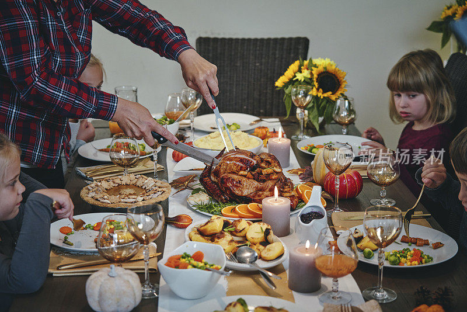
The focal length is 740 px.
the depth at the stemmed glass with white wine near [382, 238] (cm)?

approx. 164.6 cm

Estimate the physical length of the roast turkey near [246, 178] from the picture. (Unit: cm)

approx. 26.3 cm

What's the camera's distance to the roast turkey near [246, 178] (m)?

approx. 2.082 m

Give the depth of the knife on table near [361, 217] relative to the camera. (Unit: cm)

approx. 197.8 cm

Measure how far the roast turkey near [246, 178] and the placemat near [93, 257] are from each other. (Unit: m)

approx. 0.517 m

